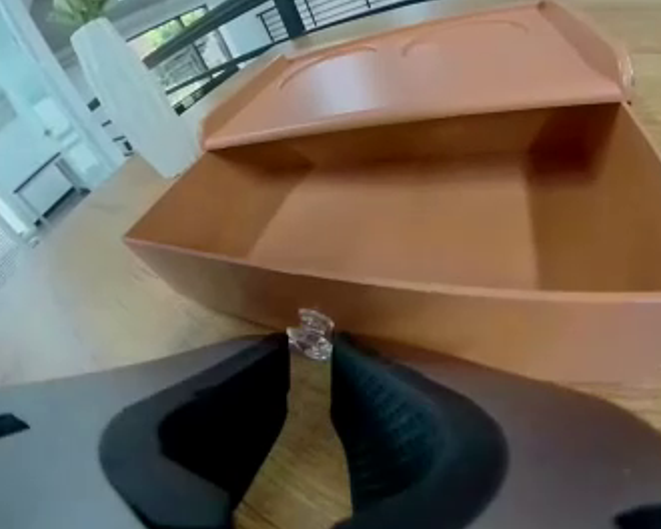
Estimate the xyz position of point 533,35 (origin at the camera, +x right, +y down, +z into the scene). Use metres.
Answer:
(0.124, -0.125, 0.126)

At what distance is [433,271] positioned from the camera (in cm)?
15.7

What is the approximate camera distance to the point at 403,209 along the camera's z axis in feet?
0.606

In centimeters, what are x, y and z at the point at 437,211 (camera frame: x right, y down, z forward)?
(6.4, -3.0, 17.4)

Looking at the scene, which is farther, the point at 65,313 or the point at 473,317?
the point at 65,313

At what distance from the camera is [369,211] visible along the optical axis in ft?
0.635

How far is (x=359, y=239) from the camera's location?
0.185 m

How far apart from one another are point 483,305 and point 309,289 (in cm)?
6.3

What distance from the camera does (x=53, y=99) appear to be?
1718mm

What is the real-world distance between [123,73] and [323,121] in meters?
0.295

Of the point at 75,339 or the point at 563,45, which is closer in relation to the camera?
the point at 563,45

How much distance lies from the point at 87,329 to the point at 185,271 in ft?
0.653

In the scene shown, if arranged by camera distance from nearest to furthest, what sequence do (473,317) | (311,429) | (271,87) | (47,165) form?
(473,317) → (311,429) → (271,87) → (47,165)

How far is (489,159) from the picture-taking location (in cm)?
17.5

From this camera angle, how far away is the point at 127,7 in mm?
3107

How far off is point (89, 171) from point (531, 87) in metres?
3.786

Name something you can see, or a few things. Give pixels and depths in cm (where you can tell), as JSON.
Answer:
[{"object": "small clear knob", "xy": [313, 335]}, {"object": "drawer", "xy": [463, 233], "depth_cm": 16.0}]

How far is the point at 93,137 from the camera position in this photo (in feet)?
6.688
